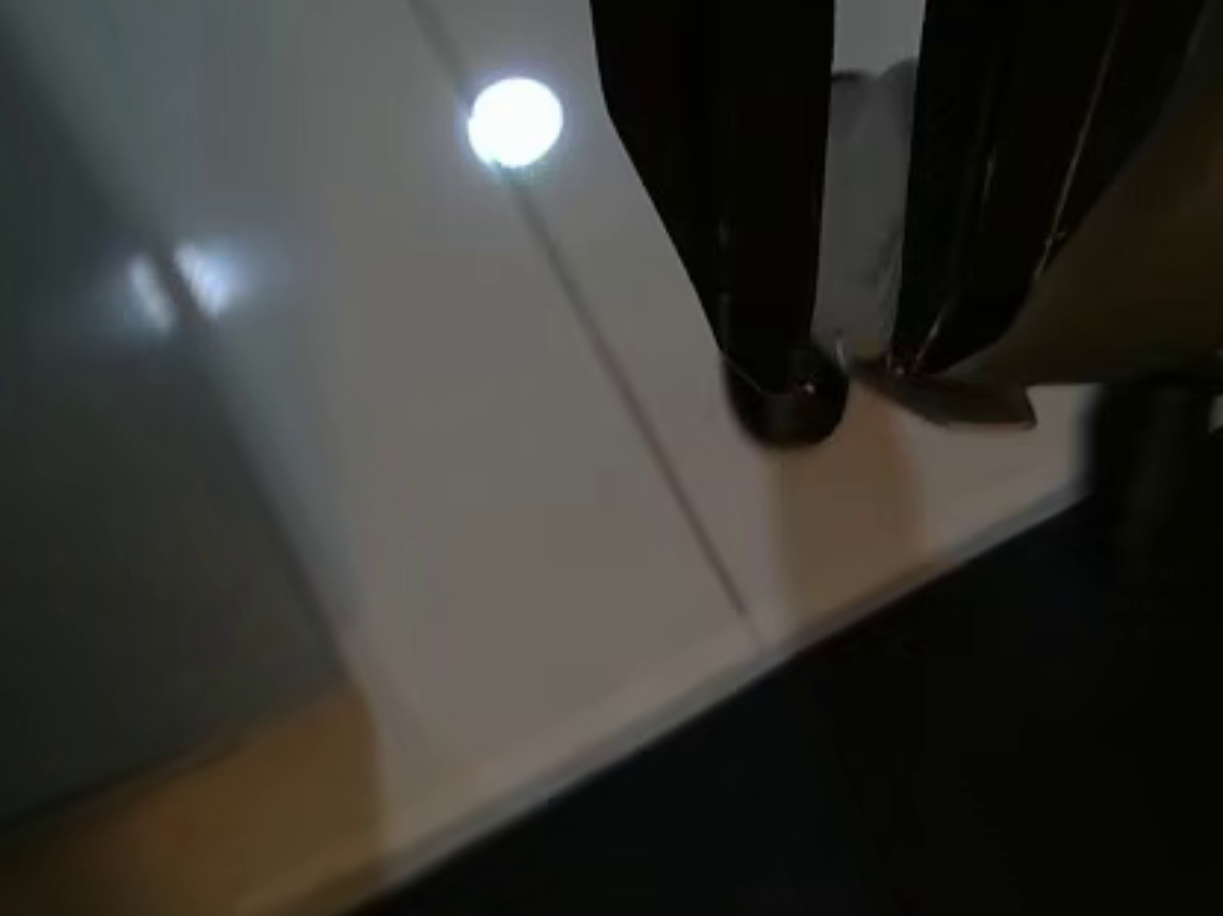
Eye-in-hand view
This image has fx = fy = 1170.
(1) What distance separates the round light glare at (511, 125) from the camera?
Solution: 67.3 centimeters.
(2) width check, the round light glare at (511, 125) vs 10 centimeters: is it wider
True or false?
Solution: False.
